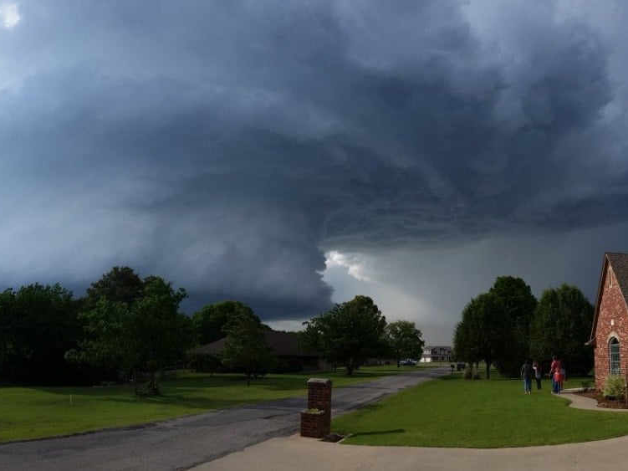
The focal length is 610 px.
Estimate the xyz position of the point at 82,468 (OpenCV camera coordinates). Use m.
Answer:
(-4.71, 4.74, 12.26)

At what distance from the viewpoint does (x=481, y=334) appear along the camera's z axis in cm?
5924

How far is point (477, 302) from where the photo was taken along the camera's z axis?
202ft

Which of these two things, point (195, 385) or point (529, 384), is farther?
point (195, 385)

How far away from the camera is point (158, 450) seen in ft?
48.5

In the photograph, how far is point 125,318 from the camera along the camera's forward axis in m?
38.9

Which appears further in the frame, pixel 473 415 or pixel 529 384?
pixel 529 384

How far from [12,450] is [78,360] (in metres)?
30.3

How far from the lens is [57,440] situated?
16.6 m

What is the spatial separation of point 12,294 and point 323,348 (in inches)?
1355

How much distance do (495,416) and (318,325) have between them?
53746 millimetres

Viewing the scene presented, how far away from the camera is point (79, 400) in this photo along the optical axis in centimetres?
3384

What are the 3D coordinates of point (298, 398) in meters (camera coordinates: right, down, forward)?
(-0.85, 9.23, 34.27)

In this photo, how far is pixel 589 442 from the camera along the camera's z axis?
14.1 m

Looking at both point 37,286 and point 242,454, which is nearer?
point 242,454

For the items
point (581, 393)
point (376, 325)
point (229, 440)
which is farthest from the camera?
point (376, 325)

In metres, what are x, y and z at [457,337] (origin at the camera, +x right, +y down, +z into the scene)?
(14.56, 10.34, 61.56)

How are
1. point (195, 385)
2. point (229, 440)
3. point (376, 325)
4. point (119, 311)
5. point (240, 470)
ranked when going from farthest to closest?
point (376, 325) > point (195, 385) > point (119, 311) > point (229, 440) > point (240, 470)

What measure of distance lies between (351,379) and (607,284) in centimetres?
3517

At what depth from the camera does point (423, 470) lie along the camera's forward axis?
1179 centimetres

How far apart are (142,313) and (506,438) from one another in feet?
94.6

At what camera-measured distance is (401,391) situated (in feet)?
131

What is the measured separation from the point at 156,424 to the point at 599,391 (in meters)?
19.6
